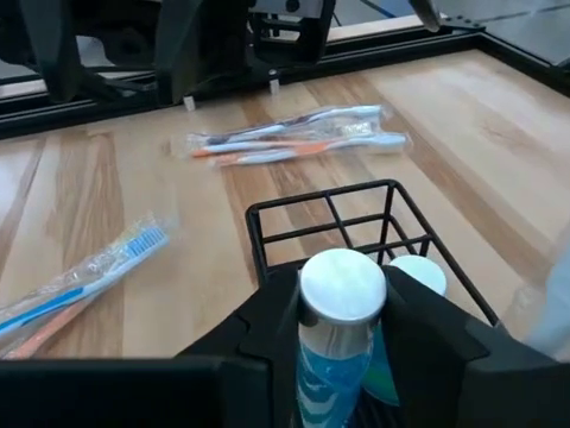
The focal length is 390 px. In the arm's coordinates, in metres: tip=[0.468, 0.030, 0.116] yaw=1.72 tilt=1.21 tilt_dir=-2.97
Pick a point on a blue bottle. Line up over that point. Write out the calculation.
Blue bottle: pixel (343, 287)
Going straight down, the gripper lands at: (339, 280)
Gap right in the image ≈ 0.001 m
Gap up in the image ≈ -0.009 m
Image right, in the arm's axes = (cos(yaw), sin(yaw)) = (cos(1.72), sin(1.72)) = (-0.149, 0.989)
Image up, in the arm's axes = (-sin(yaw), cos(yaw)) = (-0.989, -0.149)
Move = gap right * image right + gap up * image up = 0.001 * (-0.149, 0.989) + (-0.009) * (-0.989, -0.149) = (0.009, 0.002) m
Target = tip + move = (0.468, 0.030) + (0.009, 0.002) = (0.477, 0.032) m
Length of the move = sqrt(0.009^2 + 0.002^2) = 0.009 m
Already lined up (within 0.02 m)? 0.009 < 0.02, so yes
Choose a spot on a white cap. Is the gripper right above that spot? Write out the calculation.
White cap: pixel (423, 269)
Going straight down, the gripper lands at: (339, 280)
Gap right in the image ≈ 0.033 m
Gap up in the image ≈ 0.027 m
Image right, in the arm's axes = (cos(yaw), sin(yaw)) = (cos(1.72), sin(1.72)) = (-0.149, 0.989)
Image up, in the arm's axes = (-sin(yaw), cos(yaw)) = (-0.989, -0.149)
Move = gap right * image right + gap up * image up = 0.033 * (-0.149, 0.989) + 0.027 * (-0.989, -0.149) = (-0.032, 0.029) m
Target = tip + move = (0.468, 0.030) + (-0.032, 0.029) = (0.436, 0.059) m
Length of the move = sqrt((-0.032)^2 + 0.029^2) = 0.043 m
Lined up (within 0.02 m)? 0.043 >= 0.02, so no
